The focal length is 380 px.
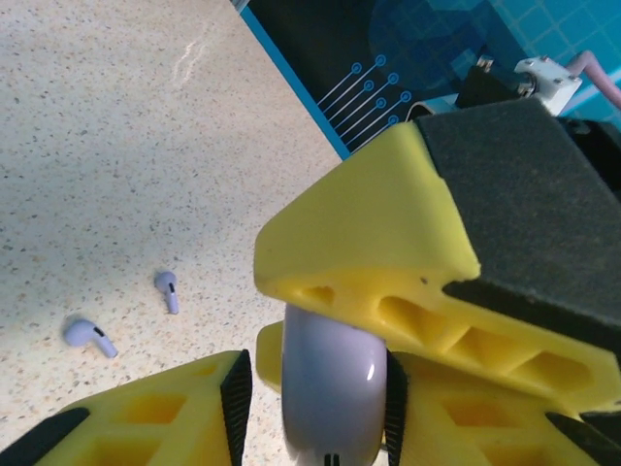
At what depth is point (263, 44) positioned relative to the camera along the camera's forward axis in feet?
2.214

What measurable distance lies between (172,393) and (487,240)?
0.061m

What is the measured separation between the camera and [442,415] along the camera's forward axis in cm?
6.3

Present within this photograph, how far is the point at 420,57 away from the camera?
0.594 metres

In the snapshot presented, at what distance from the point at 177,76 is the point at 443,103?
0.377 m

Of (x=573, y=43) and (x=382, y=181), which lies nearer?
(x=382, y=181)

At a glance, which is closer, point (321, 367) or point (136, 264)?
point (321, 367)

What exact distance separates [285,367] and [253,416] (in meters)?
0.248

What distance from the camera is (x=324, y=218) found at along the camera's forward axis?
0.214ft

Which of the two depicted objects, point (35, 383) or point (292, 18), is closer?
point (35, 383)

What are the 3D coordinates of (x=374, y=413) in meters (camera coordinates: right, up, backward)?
(0.012, -0.035, -0.073)

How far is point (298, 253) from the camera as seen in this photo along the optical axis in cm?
6.4

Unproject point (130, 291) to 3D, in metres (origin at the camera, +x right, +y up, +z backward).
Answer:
(-0.130, -0.043, -0.271)

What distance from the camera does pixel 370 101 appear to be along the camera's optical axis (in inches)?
25.67

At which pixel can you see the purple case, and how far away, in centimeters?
(334, 389), 7.0 centimeters

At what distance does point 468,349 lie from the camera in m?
0.064

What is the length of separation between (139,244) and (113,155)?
84 mm

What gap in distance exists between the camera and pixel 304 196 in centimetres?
7.0
